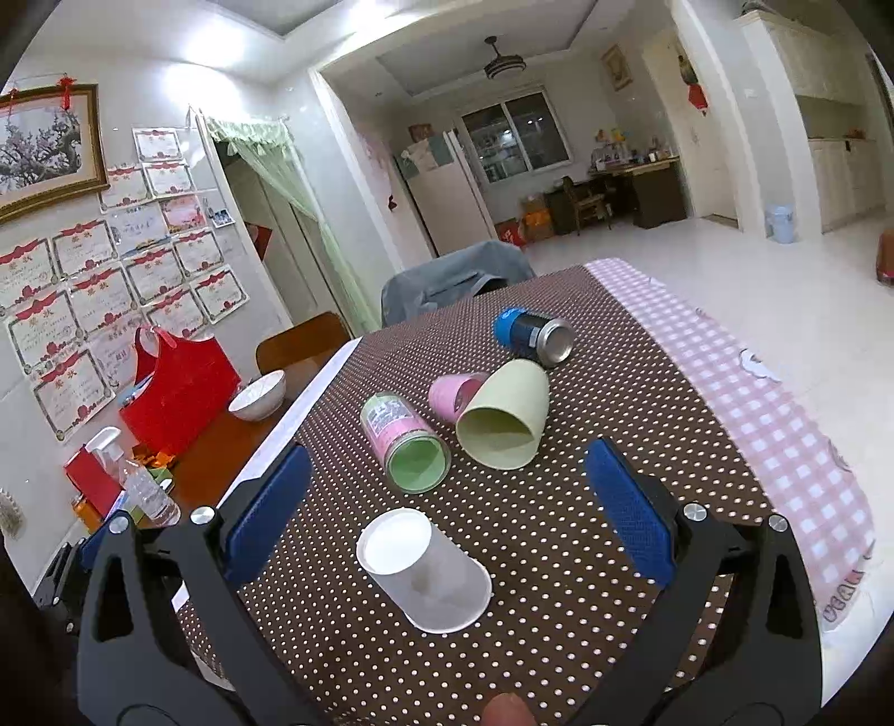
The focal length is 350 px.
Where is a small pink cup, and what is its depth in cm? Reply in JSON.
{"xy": [453, 394], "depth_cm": 37.5}
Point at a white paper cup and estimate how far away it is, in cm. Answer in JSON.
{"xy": [425, 570], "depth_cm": 17.0}
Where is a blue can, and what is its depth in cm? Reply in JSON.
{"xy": [534, 335], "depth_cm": 42.5}
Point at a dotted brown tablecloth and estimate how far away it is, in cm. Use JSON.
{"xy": [587, 402], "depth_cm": 35.2}
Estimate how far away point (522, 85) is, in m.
3.844
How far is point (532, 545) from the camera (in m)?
0.231
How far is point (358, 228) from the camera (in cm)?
236.3
